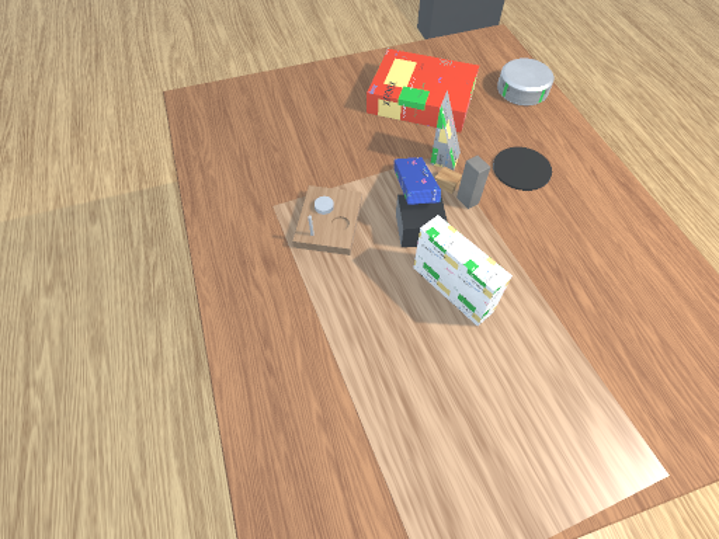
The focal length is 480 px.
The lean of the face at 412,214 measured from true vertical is 90°.
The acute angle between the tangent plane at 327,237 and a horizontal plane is 1°.
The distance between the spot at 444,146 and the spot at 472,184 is 8 centimeters.
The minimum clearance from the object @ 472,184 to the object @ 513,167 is 6 centimeters.
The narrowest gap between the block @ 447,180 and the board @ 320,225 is 11 centimeters.
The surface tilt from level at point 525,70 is 0°.
